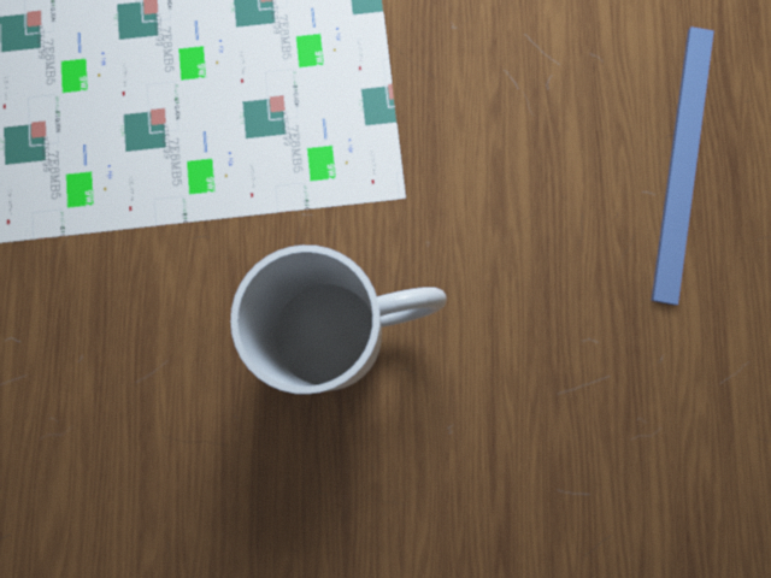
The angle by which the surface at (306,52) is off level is 0 deg.
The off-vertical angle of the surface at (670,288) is 90 deg.
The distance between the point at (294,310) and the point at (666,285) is 9.1 inches.
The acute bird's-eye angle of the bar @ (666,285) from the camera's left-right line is 79 deg.
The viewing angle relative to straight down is 8 deg.
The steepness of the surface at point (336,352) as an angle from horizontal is 0 deg.
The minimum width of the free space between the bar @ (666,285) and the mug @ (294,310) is 5.6 inches.
